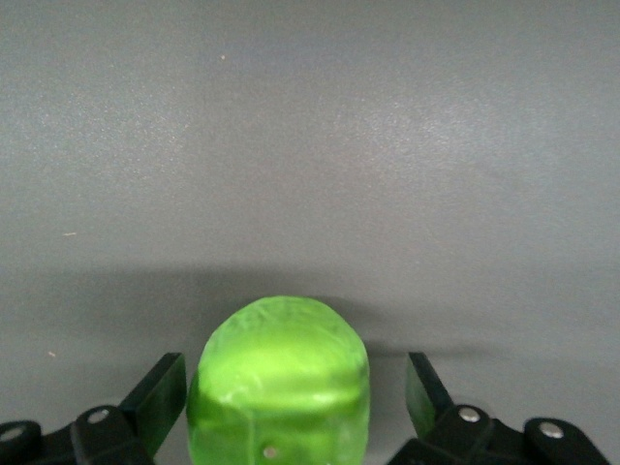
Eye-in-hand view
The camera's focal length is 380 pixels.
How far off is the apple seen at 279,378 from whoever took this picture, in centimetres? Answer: 11.8 cm.
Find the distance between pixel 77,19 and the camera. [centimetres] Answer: It's about 17.8 cm away.
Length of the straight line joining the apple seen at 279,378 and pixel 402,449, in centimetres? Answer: I'd say 4.6 cm.
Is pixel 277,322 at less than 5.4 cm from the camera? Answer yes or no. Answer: No
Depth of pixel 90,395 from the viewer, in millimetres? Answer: Maybe 186 mm.
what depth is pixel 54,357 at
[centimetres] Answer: The camera is 18.5 cm from pixel 54,357.
